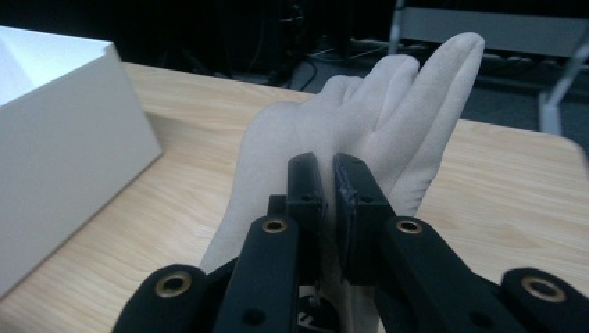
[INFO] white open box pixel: <61, 154>
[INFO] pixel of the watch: no watch in view
